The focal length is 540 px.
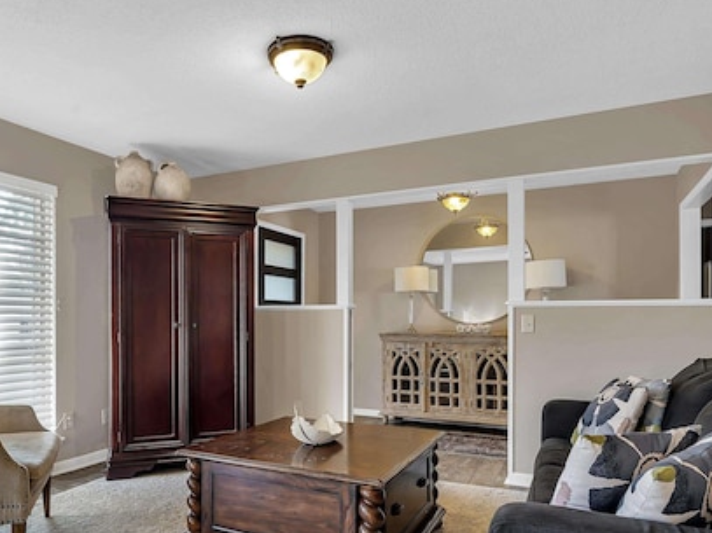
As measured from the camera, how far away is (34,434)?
2.70 metres

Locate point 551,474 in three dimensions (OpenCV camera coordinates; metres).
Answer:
(0.79, 0.86, 2.21)

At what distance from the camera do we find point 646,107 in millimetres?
3539

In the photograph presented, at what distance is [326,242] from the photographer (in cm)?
640

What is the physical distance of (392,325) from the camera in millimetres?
5954

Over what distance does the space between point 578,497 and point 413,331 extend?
4.19 m

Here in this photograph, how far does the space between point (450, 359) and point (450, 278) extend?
0.97 metres

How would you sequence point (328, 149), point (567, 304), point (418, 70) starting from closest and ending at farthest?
point (418, 70) → point (567, 304) → point (328, 149)

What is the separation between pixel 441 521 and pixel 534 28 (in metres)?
2.40

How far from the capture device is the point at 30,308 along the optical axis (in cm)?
352

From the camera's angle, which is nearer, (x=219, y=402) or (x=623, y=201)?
(x=219, y=402)

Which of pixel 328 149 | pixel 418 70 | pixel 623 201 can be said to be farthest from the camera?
pixel 623 201

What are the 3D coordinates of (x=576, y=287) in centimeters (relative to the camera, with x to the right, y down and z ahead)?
(210, 22, 538)

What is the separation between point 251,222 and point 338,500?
8.23ft

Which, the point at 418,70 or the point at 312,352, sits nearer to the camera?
the point at 418,70

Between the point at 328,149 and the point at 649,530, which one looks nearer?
the point at 649,530

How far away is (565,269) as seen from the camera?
5.33 meters

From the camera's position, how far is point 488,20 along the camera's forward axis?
8.23ft

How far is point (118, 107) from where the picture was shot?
10.8 ft

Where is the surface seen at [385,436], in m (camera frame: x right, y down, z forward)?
(0.14, 0.85, 2.64)

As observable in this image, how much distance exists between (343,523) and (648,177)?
4.56 metres

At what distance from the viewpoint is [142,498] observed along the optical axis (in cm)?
304

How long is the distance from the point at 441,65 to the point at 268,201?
2.09 m
